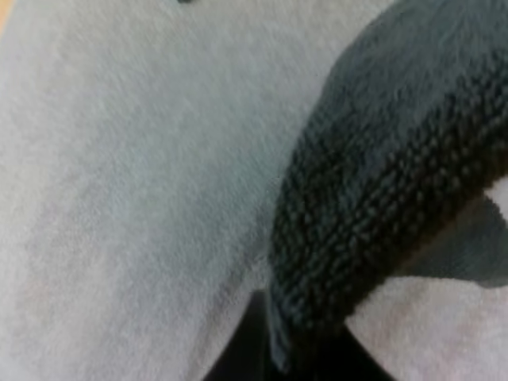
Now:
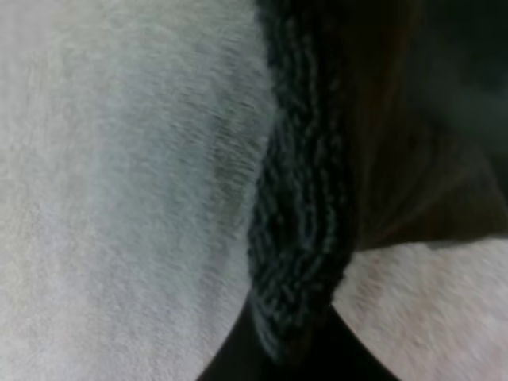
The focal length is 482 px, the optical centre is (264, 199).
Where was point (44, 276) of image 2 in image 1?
[86, 265]
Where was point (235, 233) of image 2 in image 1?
[252, 266]
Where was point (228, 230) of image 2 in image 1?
[249, 262]
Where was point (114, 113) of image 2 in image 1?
[200, 160]
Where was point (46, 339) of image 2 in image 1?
[60, 319]
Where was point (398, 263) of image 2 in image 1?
[362, 315]
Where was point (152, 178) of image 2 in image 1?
[208, 210]
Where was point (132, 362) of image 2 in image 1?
[127, 355]
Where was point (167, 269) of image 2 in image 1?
[190, 281]
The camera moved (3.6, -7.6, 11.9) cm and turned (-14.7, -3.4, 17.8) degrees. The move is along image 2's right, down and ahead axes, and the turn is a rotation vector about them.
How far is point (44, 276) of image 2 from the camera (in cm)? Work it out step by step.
Match in image 1: (86, 265)
Lens distortion: small
Corrected for the turn = (86, 265) rotated by (14.7, 3.4, -17.8) degrees = (129, 188)
Parallax in y = 188 - 276 = -88 px
Pixels from centre = 188 - 199 = -11 px
Depth = (focal length * move down - pixels from centre * move ahead) / parallax = (482 * (-7.6) - (-11) * 11.9) / (-88) = (-3663.2 - (-130.9)) / (-88) = -3532.3 / (-88) = 40.1 cm
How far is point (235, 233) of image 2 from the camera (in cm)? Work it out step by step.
Match in image 1: (252, 266)
Lens distortion: small
Corrected for the turn = (252, 266) rotated by (14.7, 3.4, -17.8) degrees = (282, 140)
Parallax in y = 140 - 233 = -93 px
Pixels from centre = 140 - 199 = -59 px
Depth = (focal length * move down - pixels from centre * move ahead) / parallax = (482 * (-7.6) - (-59) * 11.9) / (-93) = (-3663.2 - (-702.1)) / (-93) = -2961.1 / (-93) = 31.8 cm
